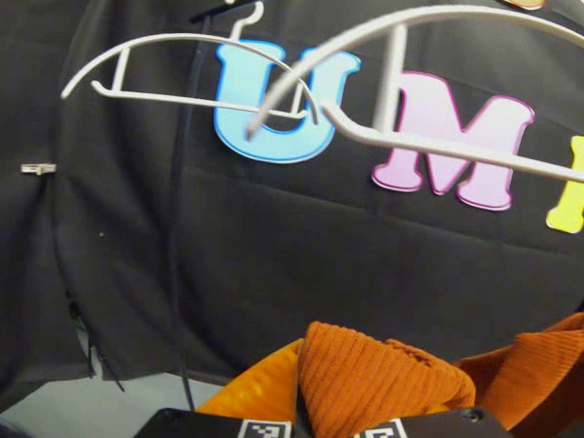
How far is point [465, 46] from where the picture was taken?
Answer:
As far as I can tell, point [465, 46] is 51.2 centimeters from the camera.
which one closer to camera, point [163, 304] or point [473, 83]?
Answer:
Between point [163, 304] and point [473, 83], the one closer to the camera is point [473, 83].
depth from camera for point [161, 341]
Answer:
In camera coordinates, point [161, 341] has a depth of 99.3 centimeters.
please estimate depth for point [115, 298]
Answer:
From where the picture was taken, point [115, 298] is about 88.3 centimeters away.
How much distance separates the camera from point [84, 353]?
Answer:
Looking through the camera, point [84, 353] is about 87.1 centimeters away.
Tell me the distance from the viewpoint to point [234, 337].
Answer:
The distance between the lens and point [234, 337] is 87.9 centimeters.
